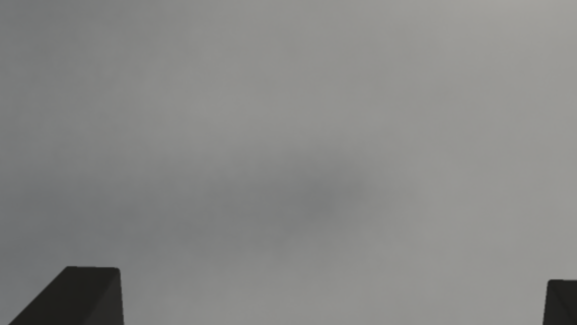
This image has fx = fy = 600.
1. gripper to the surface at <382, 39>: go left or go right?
right
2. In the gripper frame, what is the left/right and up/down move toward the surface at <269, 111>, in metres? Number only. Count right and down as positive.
(-0.021, -0.010)
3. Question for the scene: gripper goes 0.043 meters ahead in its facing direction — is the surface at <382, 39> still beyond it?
Yes
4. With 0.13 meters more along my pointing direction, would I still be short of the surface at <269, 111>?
No
